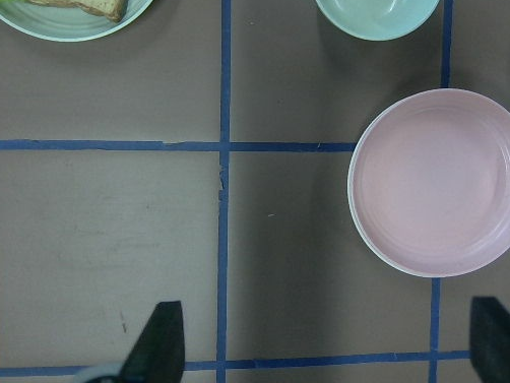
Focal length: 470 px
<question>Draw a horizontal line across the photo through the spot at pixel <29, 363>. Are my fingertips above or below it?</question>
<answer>above</answer>
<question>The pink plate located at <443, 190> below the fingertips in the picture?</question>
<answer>no</answer>
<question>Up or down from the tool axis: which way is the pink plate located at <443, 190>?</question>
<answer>down</answer>
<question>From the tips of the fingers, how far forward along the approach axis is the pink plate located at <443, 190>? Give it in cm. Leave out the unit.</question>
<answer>36.5</answer>
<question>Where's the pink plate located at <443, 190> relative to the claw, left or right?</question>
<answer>right</answer>
